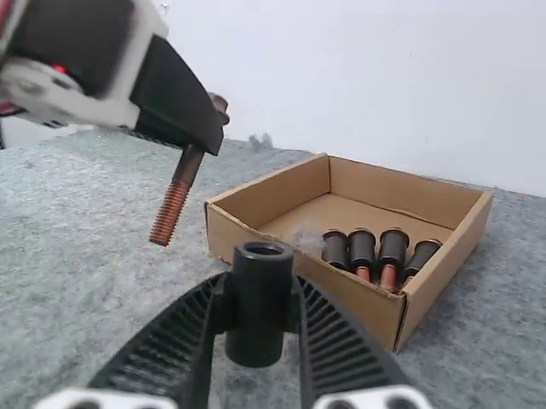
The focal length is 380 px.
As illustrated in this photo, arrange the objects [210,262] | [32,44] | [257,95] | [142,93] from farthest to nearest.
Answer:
1. [257,95]
2. [210,262]
3. [142,93]
4. [32,44]

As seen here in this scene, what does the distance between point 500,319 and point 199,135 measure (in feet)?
0.627

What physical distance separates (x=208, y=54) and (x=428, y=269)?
436mm

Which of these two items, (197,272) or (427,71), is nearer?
(197,272)

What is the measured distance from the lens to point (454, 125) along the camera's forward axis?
0.387 meters

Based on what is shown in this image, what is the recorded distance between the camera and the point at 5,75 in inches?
3.53

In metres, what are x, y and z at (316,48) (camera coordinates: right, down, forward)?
(0.039, -0.176, 0.436)

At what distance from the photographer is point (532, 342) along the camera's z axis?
0.658 feet

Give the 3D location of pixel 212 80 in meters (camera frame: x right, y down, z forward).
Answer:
(-0.097, -0.173, 0.534)

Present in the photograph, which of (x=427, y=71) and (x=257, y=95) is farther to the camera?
(x=257, y=95)

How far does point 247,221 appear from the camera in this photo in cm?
29.6

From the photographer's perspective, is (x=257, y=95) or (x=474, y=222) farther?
(x=257, y=95)

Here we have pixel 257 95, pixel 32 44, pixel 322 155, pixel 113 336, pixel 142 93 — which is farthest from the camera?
pixel 257 95

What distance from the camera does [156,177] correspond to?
0.420 metres

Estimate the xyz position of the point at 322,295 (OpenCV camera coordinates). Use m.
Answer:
(0.011, 0.026, 0.109)

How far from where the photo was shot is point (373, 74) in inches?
16.20

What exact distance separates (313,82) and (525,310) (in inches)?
12.80

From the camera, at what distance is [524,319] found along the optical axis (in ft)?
0.707

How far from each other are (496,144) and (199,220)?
29.0 cm

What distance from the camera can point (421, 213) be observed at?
0.317 meters

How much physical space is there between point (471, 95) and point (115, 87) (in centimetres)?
35.2

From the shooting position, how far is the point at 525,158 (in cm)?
36.4
